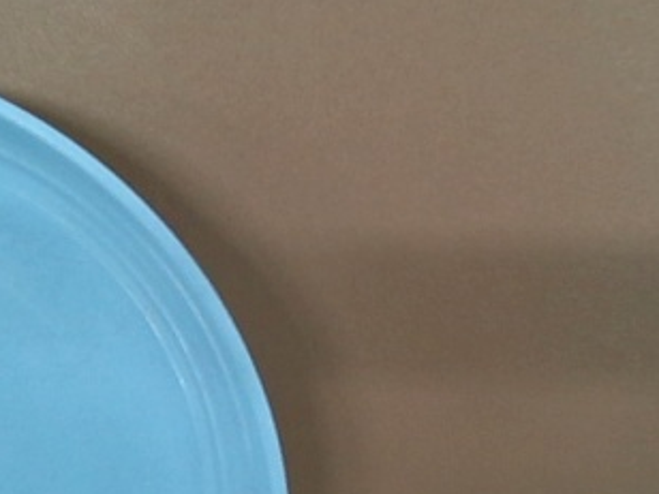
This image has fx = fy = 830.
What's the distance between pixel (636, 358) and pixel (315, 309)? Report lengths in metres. 0.073 meters
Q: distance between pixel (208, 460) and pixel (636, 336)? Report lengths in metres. 0.101 meters
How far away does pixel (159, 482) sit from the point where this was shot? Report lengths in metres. 0.189 meters
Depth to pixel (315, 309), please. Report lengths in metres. 0.187 meters
